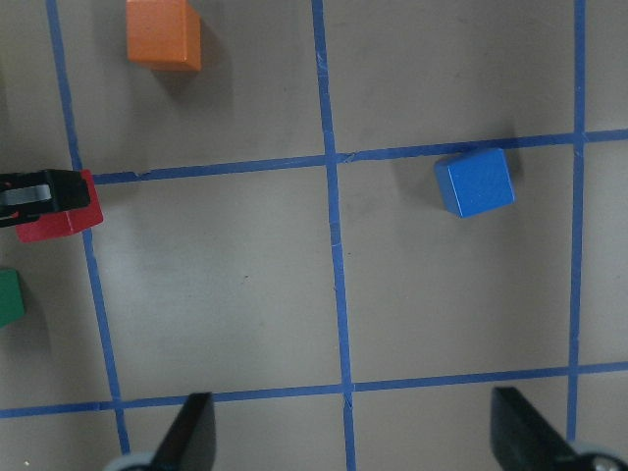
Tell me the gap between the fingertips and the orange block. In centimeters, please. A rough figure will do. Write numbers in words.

thirty-four centimetres

